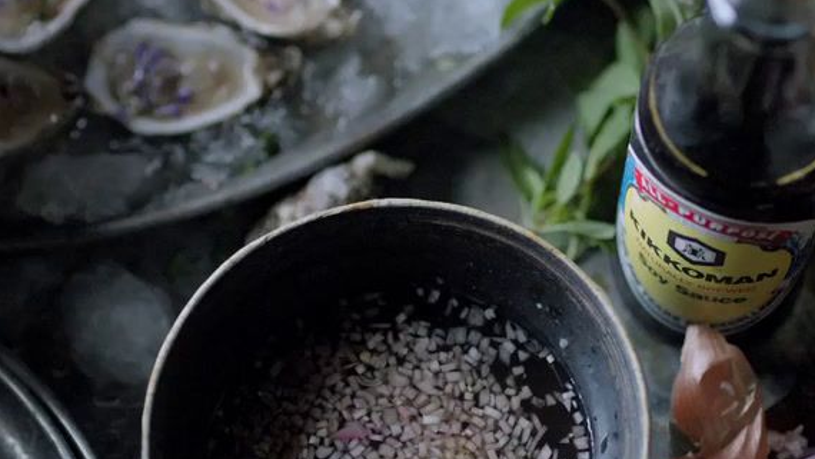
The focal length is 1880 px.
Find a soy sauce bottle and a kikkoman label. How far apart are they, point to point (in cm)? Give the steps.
Soy sauce bottle: at (737, 137), depth ~ 58.1 cm
Kikkoman label: at (702, 256), depth ~ 61.0 cm
Gap in the image plane ~ 3.7 cm
Depth gap = 61.0 - 58.1 = 2.9 cm
Total distance = sqrt(gap in the image plane**2 + depth gap**2) = sqrt(3.7**2 + 2.9**2) = 4.7 cm
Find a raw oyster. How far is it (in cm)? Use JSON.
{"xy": [178, 76], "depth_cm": 73.4}
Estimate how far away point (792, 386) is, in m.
0.68
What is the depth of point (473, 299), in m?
0.64
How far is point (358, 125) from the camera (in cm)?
70.3
